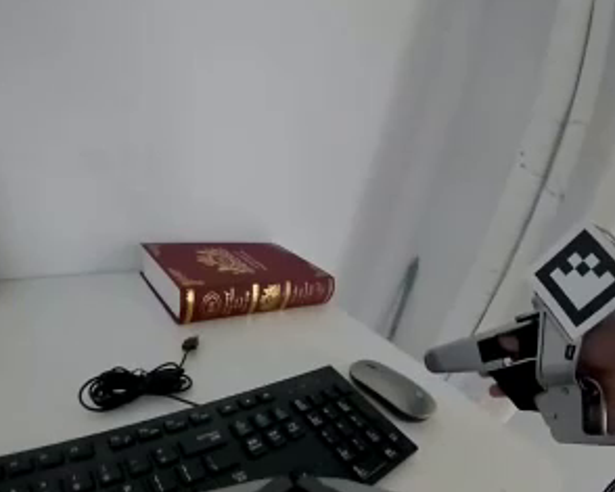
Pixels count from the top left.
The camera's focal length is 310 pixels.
Let me know the depth of the point at <134, 80>. Tell me briefly. Roughly 39.0 centimeters.
Distance from camera to the point at <521, 218> minus distance to the point at <507, 338>: what is it? Tell me briefly. That's about 39.5 centimeters.
For this image, determine the depth of the point at <155, 359>. Tell me briefly. Its depth is about 28.4 centimeters.
Distance, the point at <134, 80> to the point at <233, 170>? Tell me briefly. That's roughly 20.8 centimeters.
How much distance separates the camera from the point at <233, 170>? Tell me briefly. Around 53.7 centimeters.
Where along the depth axis is the point at <160, 421>, counting from the camera? Tell me briefly. Roughly 19.3 centimeters.
What's the camera depth reading for the point at <105, 315>? Tell me briefly. 33.3 centimeters, roughly.
